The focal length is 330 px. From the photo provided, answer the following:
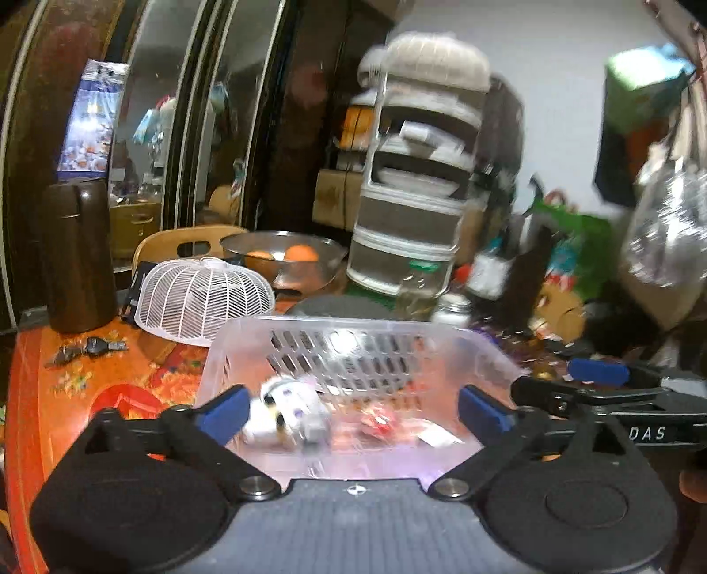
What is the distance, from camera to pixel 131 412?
31.7 cm

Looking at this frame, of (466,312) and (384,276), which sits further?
(384,276)

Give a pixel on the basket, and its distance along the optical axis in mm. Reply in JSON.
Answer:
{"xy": [353, 326], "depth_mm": 349}

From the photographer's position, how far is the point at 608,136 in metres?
0.605

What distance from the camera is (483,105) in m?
0.567

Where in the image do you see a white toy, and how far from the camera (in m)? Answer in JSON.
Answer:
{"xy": [287, 410], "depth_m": 0.296}

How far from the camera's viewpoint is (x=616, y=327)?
77.9cm

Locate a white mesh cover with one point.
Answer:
(203, 300)

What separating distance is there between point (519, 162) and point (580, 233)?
1.273 feet

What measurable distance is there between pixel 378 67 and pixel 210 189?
1570mm

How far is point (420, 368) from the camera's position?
38.2 cm

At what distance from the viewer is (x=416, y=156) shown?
570mm

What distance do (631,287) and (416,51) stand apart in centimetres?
71.9

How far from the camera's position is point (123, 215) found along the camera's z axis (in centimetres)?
105.6

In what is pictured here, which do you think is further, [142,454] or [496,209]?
[496,209]

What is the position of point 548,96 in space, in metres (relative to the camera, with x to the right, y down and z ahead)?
(0.818, -0.907, 0.972)

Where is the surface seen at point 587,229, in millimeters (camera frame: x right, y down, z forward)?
(794, -280, 879)

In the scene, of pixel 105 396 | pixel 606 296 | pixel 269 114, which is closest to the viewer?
pixel 105 396

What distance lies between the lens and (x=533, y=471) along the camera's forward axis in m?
0.058

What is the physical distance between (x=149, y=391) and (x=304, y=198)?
47.11 inches

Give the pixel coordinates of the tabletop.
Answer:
(39,389)
